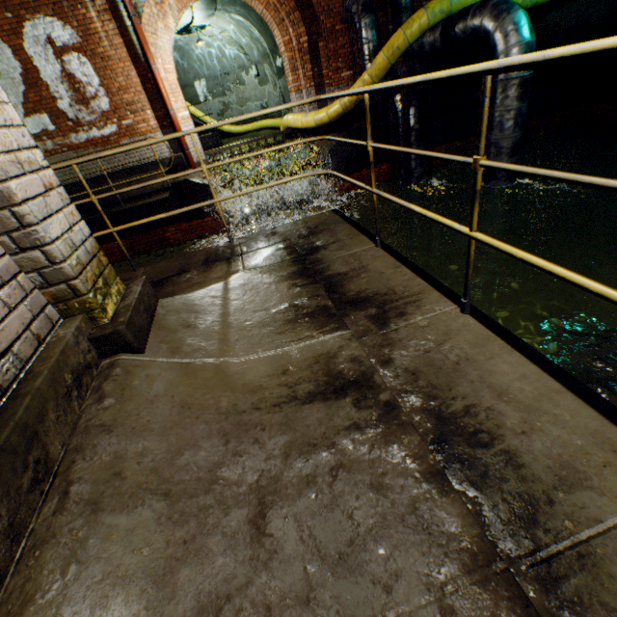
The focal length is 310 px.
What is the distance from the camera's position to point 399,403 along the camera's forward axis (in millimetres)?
1586

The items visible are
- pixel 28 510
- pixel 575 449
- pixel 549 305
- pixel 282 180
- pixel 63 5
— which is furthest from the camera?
pixel 549 305

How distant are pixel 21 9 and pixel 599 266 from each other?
1676cm

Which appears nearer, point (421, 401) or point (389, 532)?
point (389, 532)

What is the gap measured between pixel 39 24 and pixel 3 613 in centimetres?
1143

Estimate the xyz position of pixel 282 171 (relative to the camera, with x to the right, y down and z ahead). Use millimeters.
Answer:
(-754, -4053, 9102)

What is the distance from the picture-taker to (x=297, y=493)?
1178 millimetres

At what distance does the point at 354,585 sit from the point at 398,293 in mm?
1804

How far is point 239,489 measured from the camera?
119cm

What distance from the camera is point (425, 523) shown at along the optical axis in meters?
1.05

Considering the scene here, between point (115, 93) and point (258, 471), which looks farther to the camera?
point (115, 93)

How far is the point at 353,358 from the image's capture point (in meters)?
1.76

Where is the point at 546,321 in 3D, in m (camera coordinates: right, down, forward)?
(6.86, 0.38, 8.91)

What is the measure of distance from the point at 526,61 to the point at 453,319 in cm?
132

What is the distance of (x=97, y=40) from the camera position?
771 centimetres

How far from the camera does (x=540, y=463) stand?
4.04 ft

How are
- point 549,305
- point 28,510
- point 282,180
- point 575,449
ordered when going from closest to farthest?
point 28,510, point 575,449, point 282,180, point 549,305

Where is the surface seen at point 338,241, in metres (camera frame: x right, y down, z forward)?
(0.33, -0.73, 3.38)

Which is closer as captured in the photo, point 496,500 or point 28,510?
point 28,510

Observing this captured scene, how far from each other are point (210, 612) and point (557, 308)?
1126 centimetres

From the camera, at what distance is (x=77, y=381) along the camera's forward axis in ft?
4.59

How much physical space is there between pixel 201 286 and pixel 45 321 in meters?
1.35

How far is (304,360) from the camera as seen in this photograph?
1806mm
